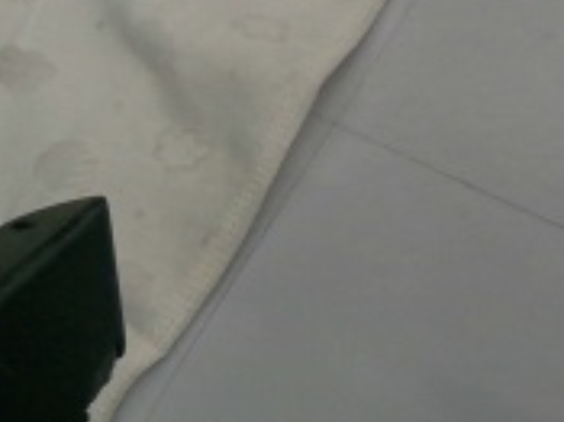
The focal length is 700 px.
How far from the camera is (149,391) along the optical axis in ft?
0.586

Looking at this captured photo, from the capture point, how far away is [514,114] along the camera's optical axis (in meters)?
0.185

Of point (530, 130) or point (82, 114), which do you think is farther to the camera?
point (82, 114)

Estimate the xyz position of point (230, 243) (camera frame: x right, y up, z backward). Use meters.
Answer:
(-0.012, -0.008, -0.185)

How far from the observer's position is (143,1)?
0.708 ft

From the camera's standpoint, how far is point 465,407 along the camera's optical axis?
0.160 meters

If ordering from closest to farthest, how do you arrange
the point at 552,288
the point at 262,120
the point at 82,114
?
the point at 552,288, the point at 262,120, the point at 82,114

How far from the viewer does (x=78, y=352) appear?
0.086 metres

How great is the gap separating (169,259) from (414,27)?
0.096 metres

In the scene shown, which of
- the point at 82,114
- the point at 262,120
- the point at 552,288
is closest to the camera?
the point at 552,288

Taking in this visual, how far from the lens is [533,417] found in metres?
0.156

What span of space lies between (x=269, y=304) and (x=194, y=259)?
2.3 cm

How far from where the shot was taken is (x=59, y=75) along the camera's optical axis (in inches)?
8.55

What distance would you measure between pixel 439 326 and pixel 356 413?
2.9 centimetres

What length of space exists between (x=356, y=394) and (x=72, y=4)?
147 mm

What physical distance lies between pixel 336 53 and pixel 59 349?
13.3 centimetres

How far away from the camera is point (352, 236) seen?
0.182 meters

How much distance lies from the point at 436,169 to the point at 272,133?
4.5 cm

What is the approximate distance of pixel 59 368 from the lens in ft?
0.270

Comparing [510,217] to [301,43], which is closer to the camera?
[510,217]

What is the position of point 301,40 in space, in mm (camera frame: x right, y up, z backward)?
(6, 48, -198)

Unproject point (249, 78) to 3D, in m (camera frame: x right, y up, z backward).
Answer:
(-0.008, 0.036, -0.194)
